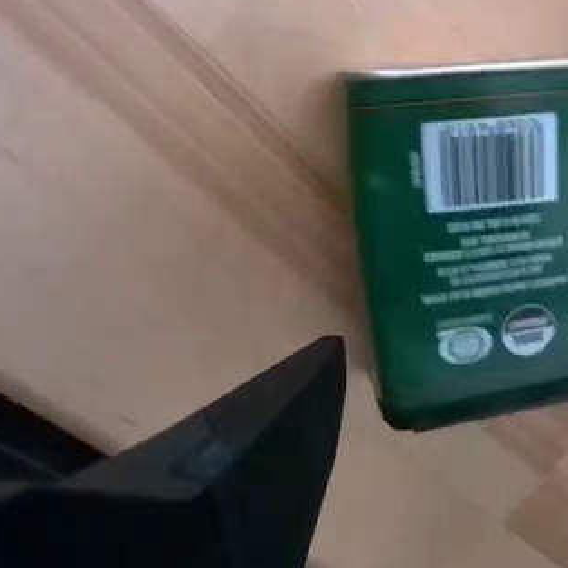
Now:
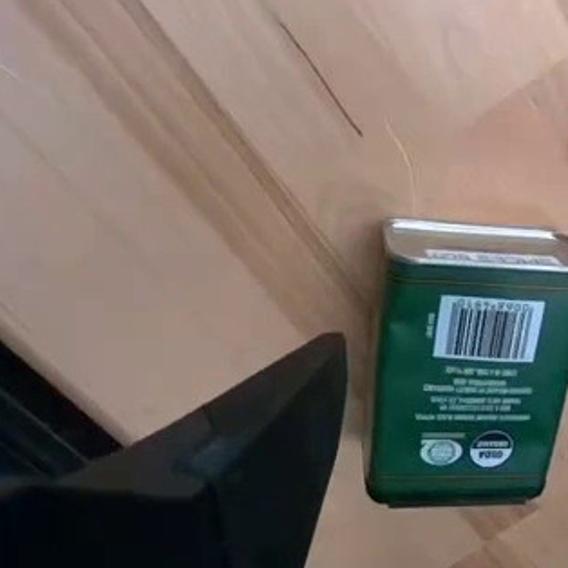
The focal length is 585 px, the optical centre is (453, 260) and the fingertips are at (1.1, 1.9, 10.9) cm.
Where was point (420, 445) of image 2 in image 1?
[437, 340]
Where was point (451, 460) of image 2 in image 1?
[480, 354]
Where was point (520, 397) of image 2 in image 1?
[549, 251]
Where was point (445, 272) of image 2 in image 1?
[419, 87]
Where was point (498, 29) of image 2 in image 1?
out of view
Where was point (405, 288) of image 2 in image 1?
[373, 122]
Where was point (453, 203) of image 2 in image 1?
[416, 40]
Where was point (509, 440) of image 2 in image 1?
[548, 314]
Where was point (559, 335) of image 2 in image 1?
out of view
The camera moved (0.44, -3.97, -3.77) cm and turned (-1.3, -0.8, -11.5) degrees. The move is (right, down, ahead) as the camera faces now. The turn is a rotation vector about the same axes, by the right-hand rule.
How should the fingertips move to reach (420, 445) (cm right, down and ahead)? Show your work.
In image 1: (437, 340)
Lens distortion: small
Without the rotation = (437, 340) rotated by (1.3, 0.8, 11.5) degrees = (431, 323)
Parallax in y = 323 - 445 = -122 px
Pixels from centre = 323 - 260 = 63 px
Depth = (focal length × move down - pixels from centre × move ahead) / parallax = (585 × (-3.97) - 63 × (-3.77)) / (-122) = (-2322.45 - (-237.51)) / (-122) = -2084.94 / (-122) = 17.1 cm
Right of the camera = (x - centre x) × depth / focal length = (420 - 453) × 17.1 / 585 = -1.0 cm
Down from the camera = (y - centre y) × depth / focal length = (445 - 260) × 17.1 / 585 = 5.4 cm
Offset = (right, down, depth) - fingertips = (-1.0, 5.4, 17.1) - (1.1, 1.9, 10.9) = (-2.1, 3.5, 6.2) cm
If I closed now, would that point be between the fingertips? no
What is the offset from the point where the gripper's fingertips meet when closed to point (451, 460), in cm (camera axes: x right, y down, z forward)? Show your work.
In image 1: (480, 354)
Lens distortion: small
Without the rotation = (480, 354) rotated by (1.3, 0.8, 11.5) degrees = (470, 345)
Parallax in y = 345 - 460 = -115 px
Pixels from centre = 345 - 260 = 85 px
Depth = (focal length × move down - pixels from centre × move ahead) / parallax = (585 × (-3.97) - 85 × (-3.77)) / (-115) = (-2322.45 - (-320.45)) / (-115) = -2002 / (-115) = 17.4 cm
Right of the camera = (x - centre x) × depth / focal length = (451 - 453) × 17.4 / 585 = -0.1 cm
Down from the camera = (y - centre y) × depth / focal length = (460 - 260) × 17.4 / 585 = 5.9 cm
Offset = (right, down, depth) - fingertips = (-0.1, 5.9, 17.4) - (1.1, 1.9, 10.9) = (-1.2, 4.0, 6.5) cm
If I closed now, would that point be between the fingertips? no
